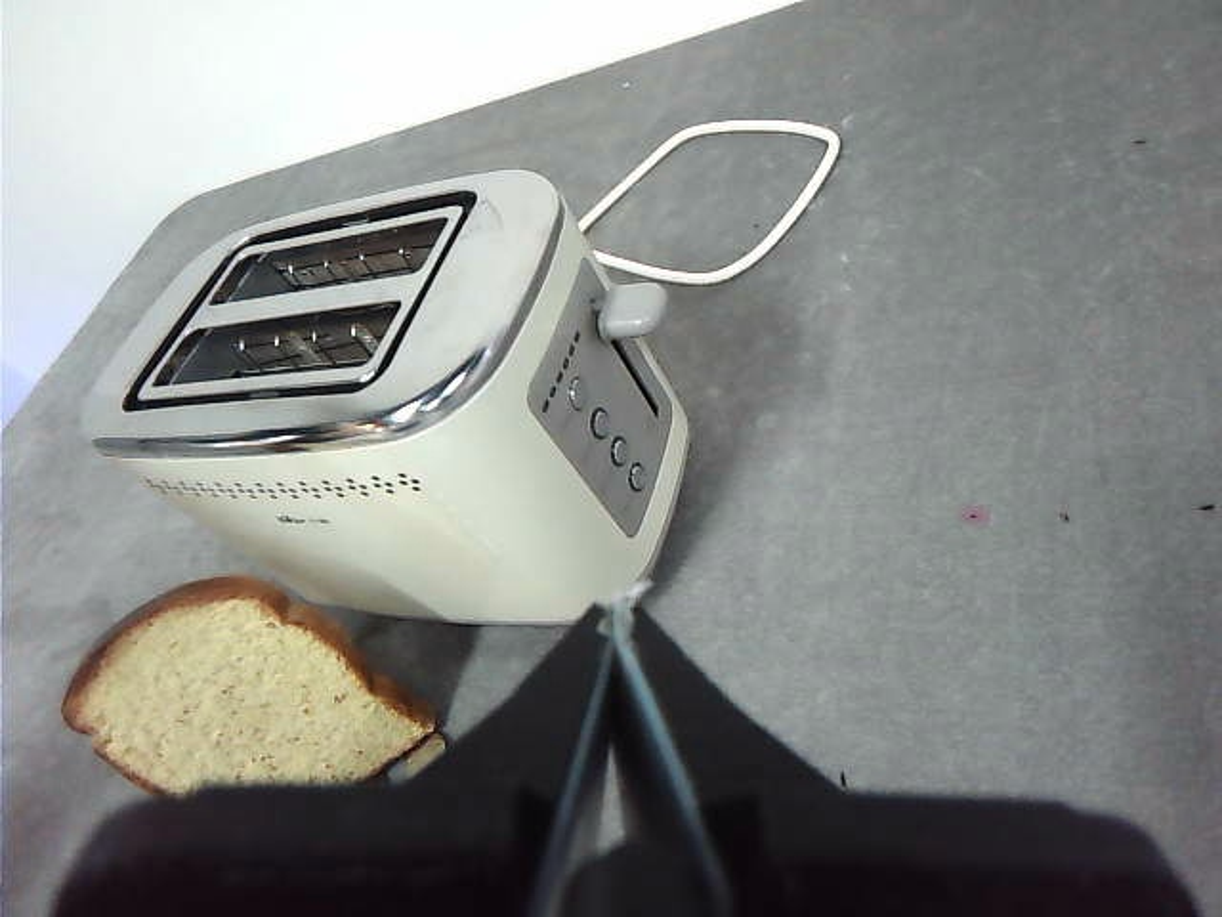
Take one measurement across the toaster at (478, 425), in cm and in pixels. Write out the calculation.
Actual size ≈ 28.5 cm
Opposite edges: (217, 242), (657, 551)
Apparent size = √((657 - 217)² + (551 - 242)²) = 538 px
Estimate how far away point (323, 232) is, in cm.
43.1
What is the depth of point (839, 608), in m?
0.40
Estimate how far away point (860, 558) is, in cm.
40.5
